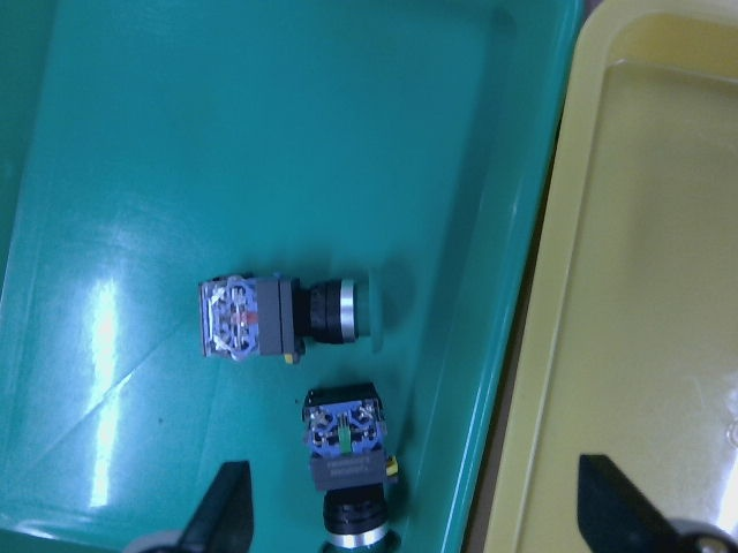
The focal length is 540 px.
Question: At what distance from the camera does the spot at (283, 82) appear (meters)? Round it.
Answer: 0.25

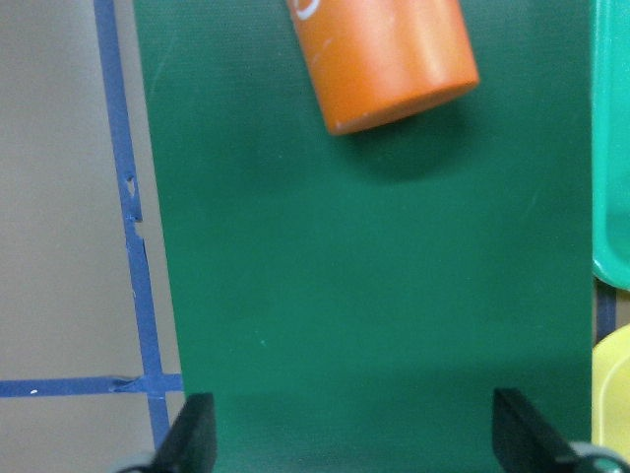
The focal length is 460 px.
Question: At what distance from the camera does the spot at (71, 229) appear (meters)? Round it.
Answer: 0.24

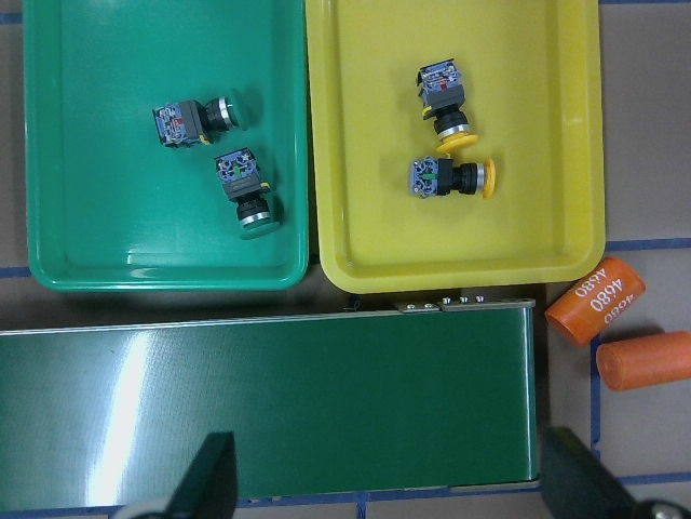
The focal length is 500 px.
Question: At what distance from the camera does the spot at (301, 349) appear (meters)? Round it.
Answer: 0.42

